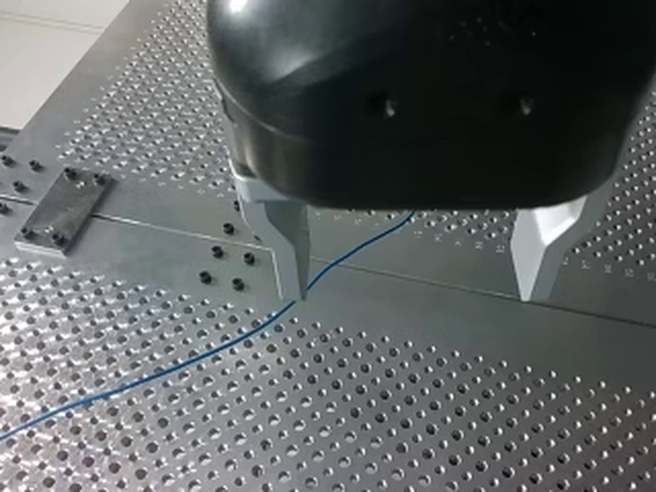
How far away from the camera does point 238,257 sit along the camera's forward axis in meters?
0.578

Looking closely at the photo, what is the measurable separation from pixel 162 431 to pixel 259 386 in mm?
78

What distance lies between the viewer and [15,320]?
21.10 inches

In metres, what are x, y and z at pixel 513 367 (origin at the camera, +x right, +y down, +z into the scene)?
(0.153, 0.101, 0.504)

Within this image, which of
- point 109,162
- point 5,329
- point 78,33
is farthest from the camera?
point 78,33

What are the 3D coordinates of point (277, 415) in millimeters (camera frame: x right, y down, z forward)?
(-39, 130, 479)

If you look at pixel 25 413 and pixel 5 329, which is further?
pixel 5 329

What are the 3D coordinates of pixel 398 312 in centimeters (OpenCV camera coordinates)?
(6.2, 5.8, 53.9)

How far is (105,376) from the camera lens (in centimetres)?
50.3

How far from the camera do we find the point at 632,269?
0.569 meters

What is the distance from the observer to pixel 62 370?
506 mm

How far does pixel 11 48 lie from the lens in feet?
6.503

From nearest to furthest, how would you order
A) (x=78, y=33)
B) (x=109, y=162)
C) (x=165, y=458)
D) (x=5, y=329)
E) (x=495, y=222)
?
(x=165, y=458) → (x=5, y=329) → (x=495, y=222) → (x=109, y=162) → (x=78, y=33)

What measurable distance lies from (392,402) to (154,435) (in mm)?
181

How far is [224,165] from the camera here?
2.149ft

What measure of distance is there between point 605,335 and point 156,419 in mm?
376

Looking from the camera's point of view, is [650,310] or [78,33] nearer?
[650,310]

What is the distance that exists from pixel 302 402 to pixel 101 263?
229 millimetres

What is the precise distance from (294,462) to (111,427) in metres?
0.140

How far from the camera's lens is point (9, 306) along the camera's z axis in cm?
54.5

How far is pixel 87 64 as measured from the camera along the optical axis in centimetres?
75.9

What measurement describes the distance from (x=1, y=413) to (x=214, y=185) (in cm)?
27.5

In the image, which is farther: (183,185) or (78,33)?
(78,33)
